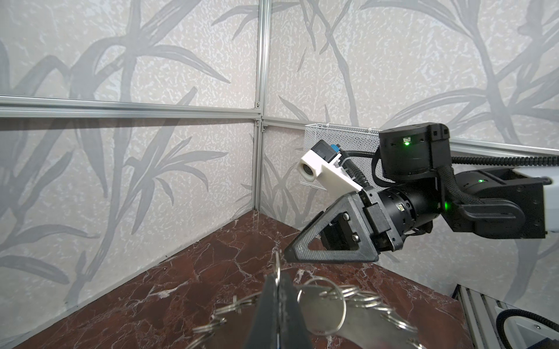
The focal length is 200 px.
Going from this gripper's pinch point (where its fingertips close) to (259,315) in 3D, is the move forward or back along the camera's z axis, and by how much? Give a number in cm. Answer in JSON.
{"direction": "back", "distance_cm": 2.6}

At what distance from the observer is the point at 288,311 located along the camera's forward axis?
2.73 inches

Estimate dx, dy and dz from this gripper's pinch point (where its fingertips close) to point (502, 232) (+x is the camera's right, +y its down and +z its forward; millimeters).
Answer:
(223, 4, 100)

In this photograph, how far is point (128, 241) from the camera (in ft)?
1.662

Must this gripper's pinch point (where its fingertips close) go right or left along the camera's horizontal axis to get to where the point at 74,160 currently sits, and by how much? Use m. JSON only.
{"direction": "left", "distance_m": 0.409}

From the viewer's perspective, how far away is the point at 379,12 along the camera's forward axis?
1.758ft

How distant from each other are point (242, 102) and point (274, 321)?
0.734 meters

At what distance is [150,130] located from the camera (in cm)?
49.6

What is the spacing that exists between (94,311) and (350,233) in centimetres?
54.8

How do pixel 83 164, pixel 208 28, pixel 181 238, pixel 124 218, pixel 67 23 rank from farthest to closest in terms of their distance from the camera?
pixel 181 238 > pixel 208 28 > pixel 124 218 > pixel 83 164 > pixel 67 23

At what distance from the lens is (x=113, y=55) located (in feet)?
1.335

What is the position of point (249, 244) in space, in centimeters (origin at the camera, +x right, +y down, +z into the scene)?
(-9.7, 21.8, 64.9)

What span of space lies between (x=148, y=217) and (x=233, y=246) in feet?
0.834

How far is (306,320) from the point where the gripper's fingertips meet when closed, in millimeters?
44

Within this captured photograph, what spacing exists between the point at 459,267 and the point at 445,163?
52.5 centimetres

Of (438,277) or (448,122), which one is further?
(438,277)

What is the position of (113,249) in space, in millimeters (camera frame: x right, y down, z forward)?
(-405, 174, 480)

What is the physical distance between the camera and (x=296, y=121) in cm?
71.4

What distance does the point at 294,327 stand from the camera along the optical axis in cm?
6.3

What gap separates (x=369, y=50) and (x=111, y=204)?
2.546ft

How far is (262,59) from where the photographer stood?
0.734 m

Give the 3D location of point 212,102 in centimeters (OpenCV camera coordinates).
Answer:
(-21.0, -21.1, 62.4)

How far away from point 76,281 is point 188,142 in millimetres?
389

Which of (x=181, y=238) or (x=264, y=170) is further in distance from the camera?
(x=264, y=170)

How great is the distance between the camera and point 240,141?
771 millimetres

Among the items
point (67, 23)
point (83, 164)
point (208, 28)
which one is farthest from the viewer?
point (208, 28)
